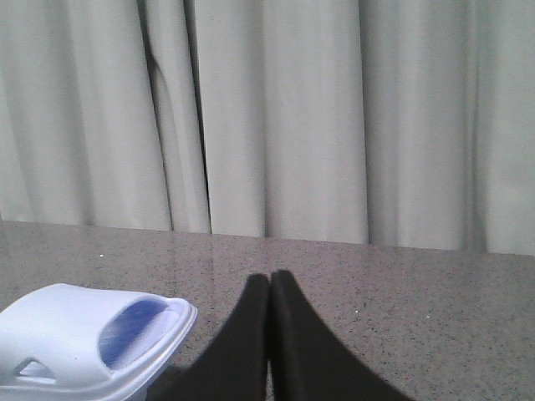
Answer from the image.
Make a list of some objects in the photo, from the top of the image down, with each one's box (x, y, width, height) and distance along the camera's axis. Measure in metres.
- gray curtain: [0, 0, 535, 254]; 0.587 m
- white plastic scoop: [0, 284, 197, 117]; 0.250 m

